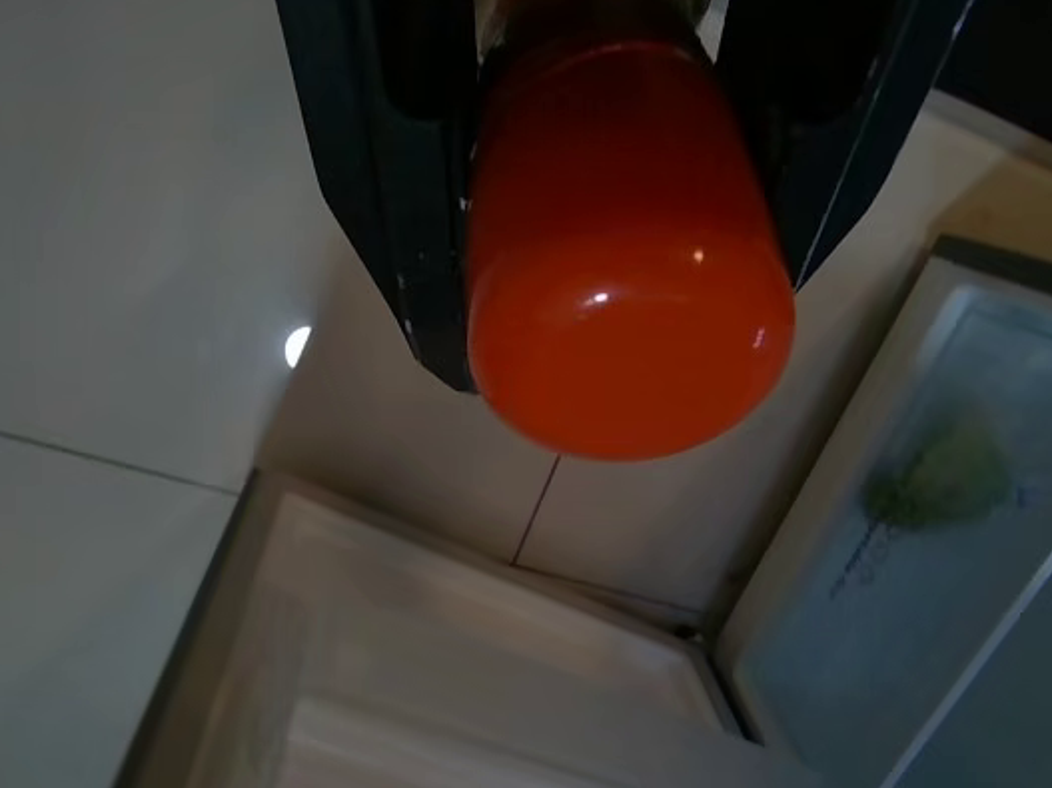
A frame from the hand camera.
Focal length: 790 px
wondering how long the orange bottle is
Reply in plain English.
About 0.036 meters, I think.
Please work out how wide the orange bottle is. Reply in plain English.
Just about 0.025 meters.
